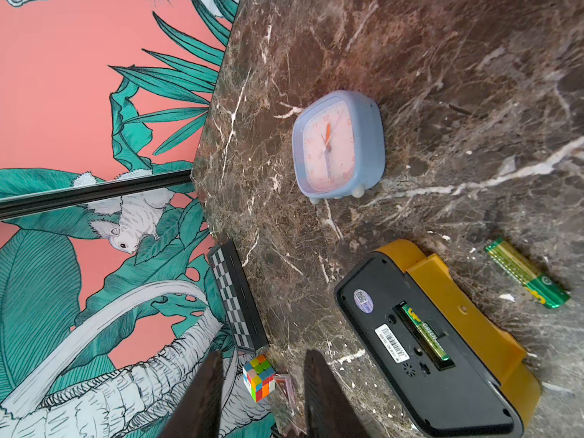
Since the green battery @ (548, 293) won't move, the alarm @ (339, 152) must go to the right in the image to meet it.
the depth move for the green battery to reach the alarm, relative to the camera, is farther
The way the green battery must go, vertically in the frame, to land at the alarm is up.
